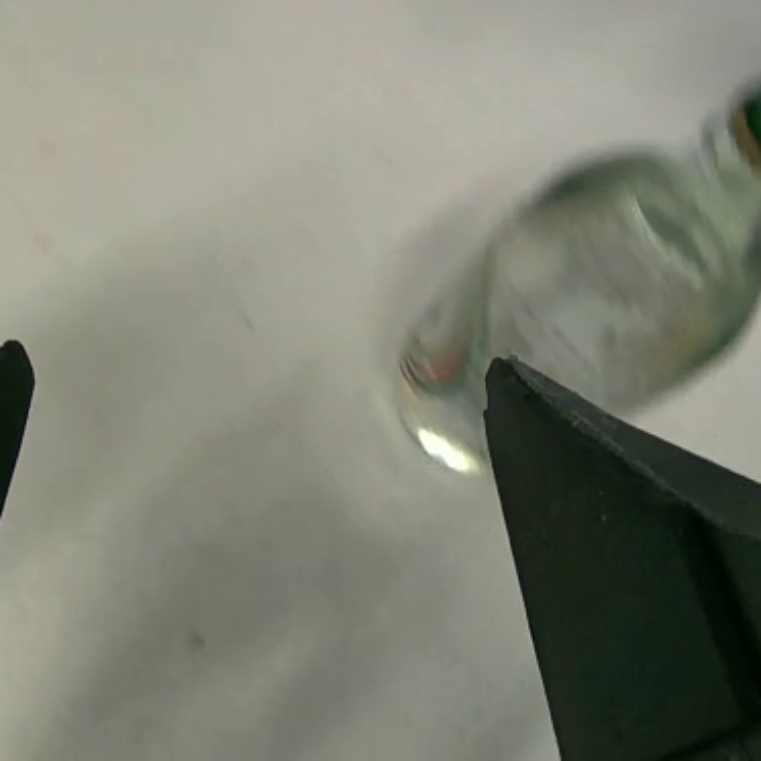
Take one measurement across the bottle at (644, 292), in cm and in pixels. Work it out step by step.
Physical size ≈ 5.8 cm
Edge pixels: (561, 178), (699, 367)
Apparent size = sqrt((699 - 561)^2 + (367 - 178)^2) = 234 px
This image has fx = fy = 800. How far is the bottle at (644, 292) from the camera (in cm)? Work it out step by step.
Distance from the camera = focal length * physical size / apparent size = 800 * 5.8 / 234 = 19.8 cm
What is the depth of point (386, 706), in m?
0.25
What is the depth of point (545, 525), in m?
0.12
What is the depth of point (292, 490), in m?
0.27
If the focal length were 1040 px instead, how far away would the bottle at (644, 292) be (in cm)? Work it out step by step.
Distance from the camera = focal length * physical size / apparent size = 1040 * 5.8 / 234 = 25.8 cm
